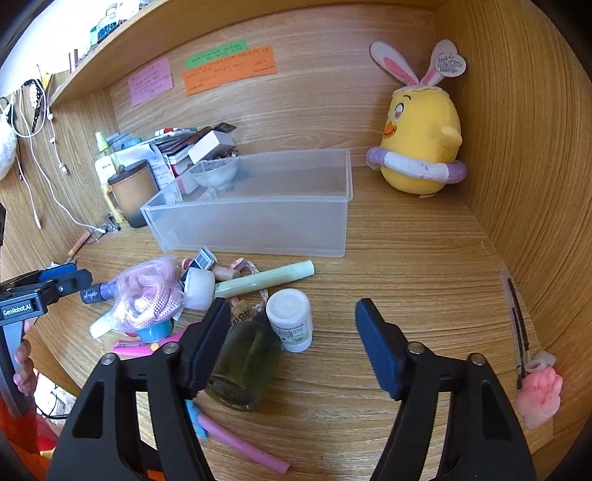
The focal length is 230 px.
Question: Distance of the spot at (412, 127) from the lens?
[a] 166 mm [b] 244 mm
Answer: [b] 244 mm

Question: What's farther from the viewpoint: the spot at (267, 284) or the spot at (100, 184)?
[a] the spot at (267, 284) [b] the spot at (100, 184)
Answer: [b] the spot at (100, 184)

Question: Let me check the distance from the spot at (461, 384) to the spot at (445, 155).
[a] 150 mm [b] 291 mm
Answer: [b] 291 mm

Question: What's the front-to-back distance from the spot at (418, 275) to the spot at (445, 155), relative to the camera?
[a] 16 mm [b] 34 mm
Answer: [b] 34 mm

Question: Depth to the spot at (430, 95), please.
[a] 436 mm [b] 220 mm
Answer: [b] 220 mm

Question: Looking at this photo, what's the depth of the spot at (461, 384)?
[a] 54 mm [b] 223 mm [c] 110 mm
Answer: [a] 54 mm

